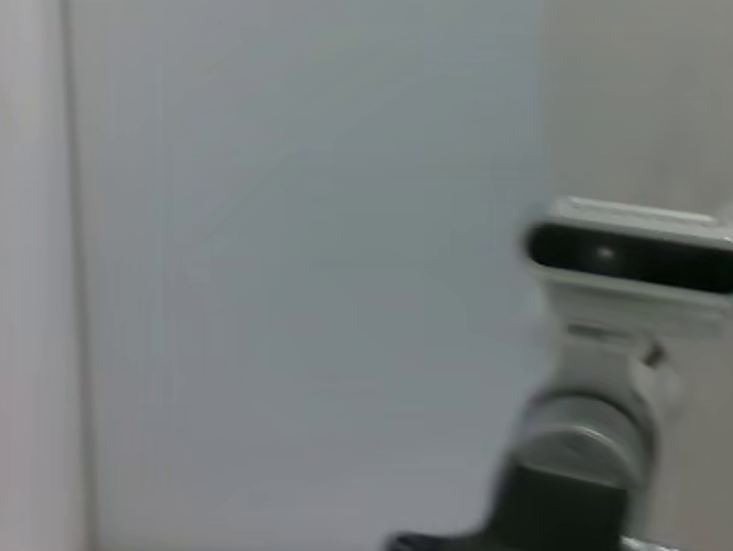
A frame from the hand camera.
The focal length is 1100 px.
Taking the point at (149, 38) as the reference, the point at (719, 67) is farther away by 20.1 inches.
From where the picture was taken, the point at (431, 49) is about 33.2 inches away.
Measured from the camera, the point at (69, 372) is 35.7 inches away.
